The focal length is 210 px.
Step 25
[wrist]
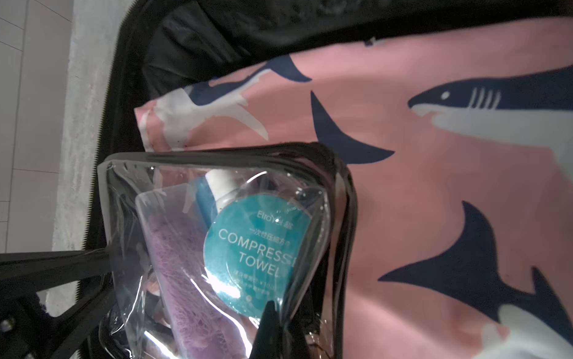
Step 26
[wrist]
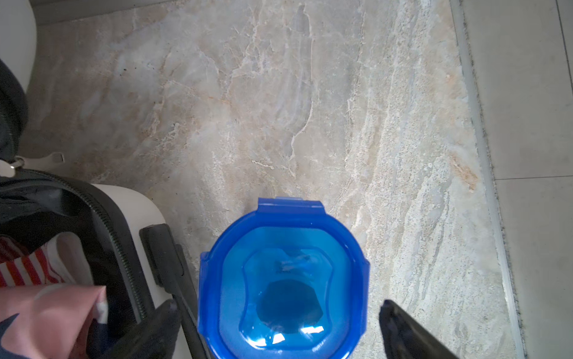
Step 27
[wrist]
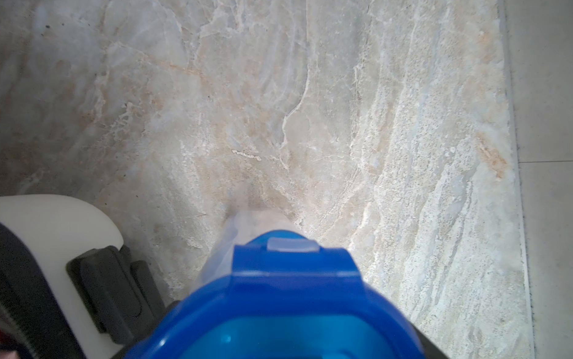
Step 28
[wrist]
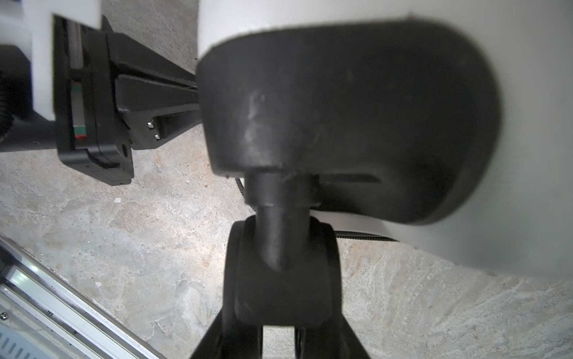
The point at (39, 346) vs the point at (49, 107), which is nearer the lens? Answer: The point at (49, 107).
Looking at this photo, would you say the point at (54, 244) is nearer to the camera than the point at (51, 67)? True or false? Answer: False.
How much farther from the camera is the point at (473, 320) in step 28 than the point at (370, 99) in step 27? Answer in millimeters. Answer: 70 mm.
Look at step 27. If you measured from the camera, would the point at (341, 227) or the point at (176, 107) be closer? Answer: The point at (176, 107).
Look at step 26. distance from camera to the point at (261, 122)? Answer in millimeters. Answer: 247 mm.
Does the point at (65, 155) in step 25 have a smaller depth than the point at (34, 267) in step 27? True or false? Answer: False.
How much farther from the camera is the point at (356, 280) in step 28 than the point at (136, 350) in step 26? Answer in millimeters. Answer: 211 mm.
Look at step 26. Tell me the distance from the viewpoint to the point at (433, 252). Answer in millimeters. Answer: 275 mm.
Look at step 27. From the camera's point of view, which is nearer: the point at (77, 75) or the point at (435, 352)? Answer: The point at (435, 352).
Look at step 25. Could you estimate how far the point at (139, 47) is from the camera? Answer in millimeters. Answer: 184 mm.
